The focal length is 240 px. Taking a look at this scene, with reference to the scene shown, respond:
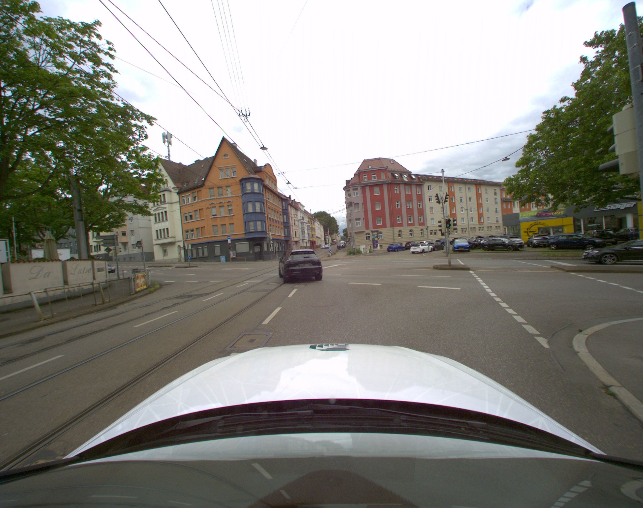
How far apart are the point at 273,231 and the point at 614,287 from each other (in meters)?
47.3

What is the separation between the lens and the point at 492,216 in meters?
68.7

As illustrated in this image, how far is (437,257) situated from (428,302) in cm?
2129

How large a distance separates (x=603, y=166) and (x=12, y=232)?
52229 millimetres

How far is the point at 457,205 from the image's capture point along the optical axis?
204 ft

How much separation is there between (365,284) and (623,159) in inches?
312

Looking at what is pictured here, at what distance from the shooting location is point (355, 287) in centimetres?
976

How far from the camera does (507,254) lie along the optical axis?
24492 millimetres

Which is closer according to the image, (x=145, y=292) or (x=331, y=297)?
(x=331, y=297)

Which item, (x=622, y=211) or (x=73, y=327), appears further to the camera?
(x=622, y=211)

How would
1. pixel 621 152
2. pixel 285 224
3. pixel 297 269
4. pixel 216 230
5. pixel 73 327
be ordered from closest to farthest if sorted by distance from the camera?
1. pixel 621 152
2. pixel 73 327
3. pixel 297 269
4. pixel 216 230
5. pixel 285 224

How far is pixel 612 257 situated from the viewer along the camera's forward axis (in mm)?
14550

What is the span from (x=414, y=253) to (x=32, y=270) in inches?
1357

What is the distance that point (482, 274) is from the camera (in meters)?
12.0

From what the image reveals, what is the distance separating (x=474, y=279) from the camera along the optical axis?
10.6 m

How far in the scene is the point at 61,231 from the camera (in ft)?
81.4

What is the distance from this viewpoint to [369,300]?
24.3 ft

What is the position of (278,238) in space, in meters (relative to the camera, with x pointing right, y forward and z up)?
(-10.62, 53.41, 2.98)

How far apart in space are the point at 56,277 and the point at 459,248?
112 feet

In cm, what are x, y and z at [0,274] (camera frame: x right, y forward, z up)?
(-1222, 904, -81)

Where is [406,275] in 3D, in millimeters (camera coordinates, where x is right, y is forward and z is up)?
(4282, 12722, -1185)

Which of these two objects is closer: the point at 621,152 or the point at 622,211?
the point at 621,152

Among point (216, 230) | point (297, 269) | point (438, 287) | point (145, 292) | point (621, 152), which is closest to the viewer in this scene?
point (621, 152)
